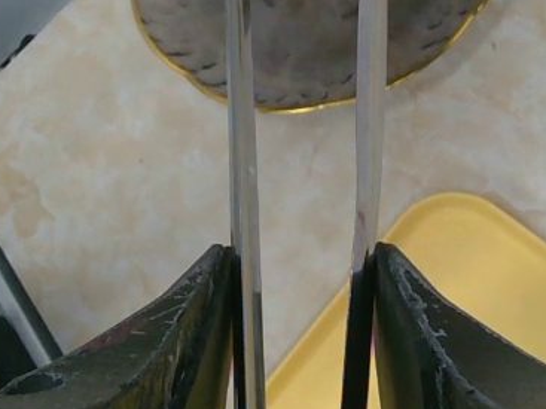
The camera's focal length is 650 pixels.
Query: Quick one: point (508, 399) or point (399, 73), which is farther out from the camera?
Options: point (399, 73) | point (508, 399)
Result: point (399, 73)
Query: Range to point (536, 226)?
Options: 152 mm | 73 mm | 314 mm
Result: 314 mm
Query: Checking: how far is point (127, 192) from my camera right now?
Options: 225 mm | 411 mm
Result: 411 mm
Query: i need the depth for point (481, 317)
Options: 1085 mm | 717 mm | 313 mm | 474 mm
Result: 313 mm
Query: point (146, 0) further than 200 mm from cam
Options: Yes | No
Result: Yes
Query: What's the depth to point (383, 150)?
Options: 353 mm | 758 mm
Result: 353 mm
